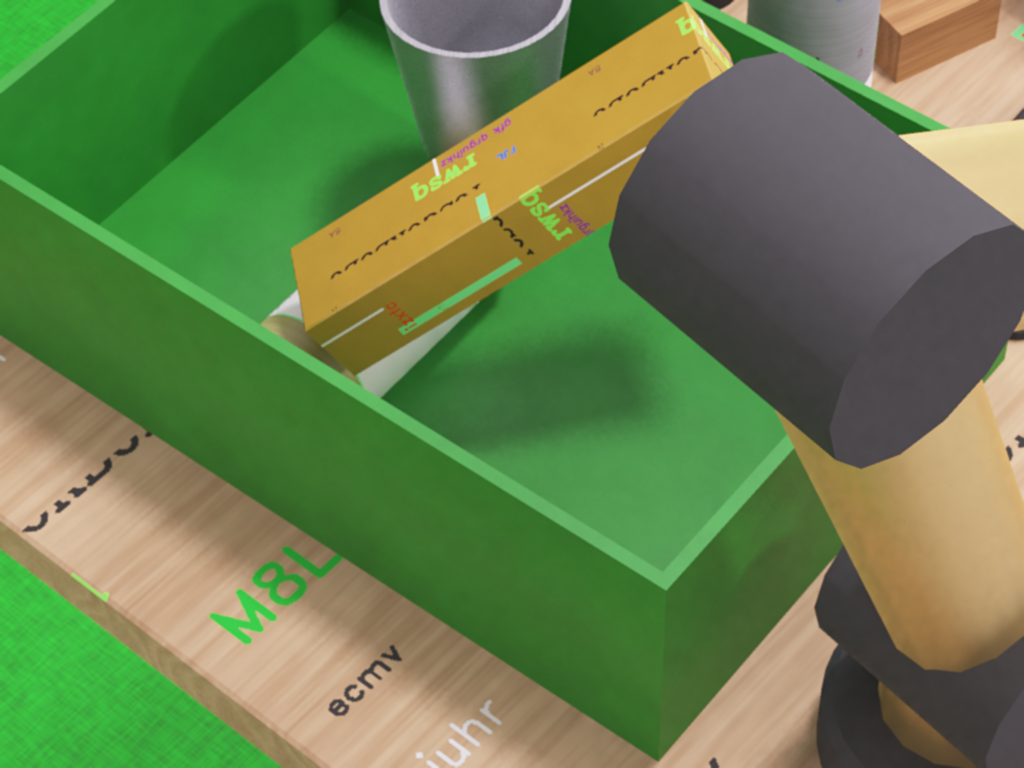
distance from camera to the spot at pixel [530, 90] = 120.3 centimetres
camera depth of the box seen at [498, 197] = 111.3 centimetres
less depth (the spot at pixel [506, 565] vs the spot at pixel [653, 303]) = the spot at pixel [653, 303]
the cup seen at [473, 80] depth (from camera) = 118.6 centimetres
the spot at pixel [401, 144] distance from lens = 132.9 centimetres
